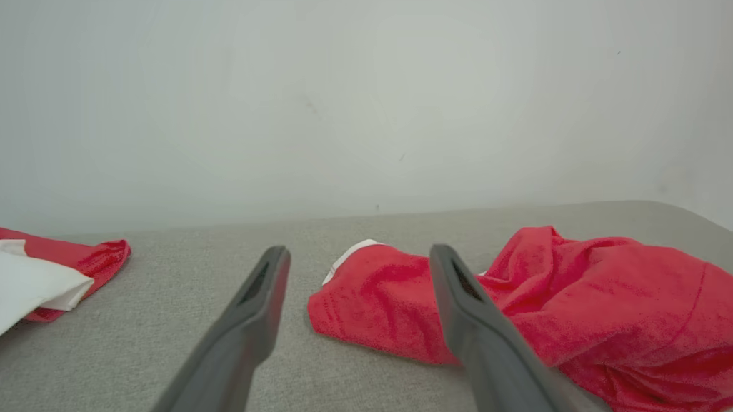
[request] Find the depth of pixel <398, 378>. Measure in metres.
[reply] 0.207 m or so.
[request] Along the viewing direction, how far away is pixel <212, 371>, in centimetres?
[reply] Somewhere near 6.3 cm.
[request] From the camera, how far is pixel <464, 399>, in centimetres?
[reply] Close to 20.1 cm.
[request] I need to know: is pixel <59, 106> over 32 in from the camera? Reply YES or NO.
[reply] NO
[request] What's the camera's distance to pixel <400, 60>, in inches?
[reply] It's about 19.6 in away.
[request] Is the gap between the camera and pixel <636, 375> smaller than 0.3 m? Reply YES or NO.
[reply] YES
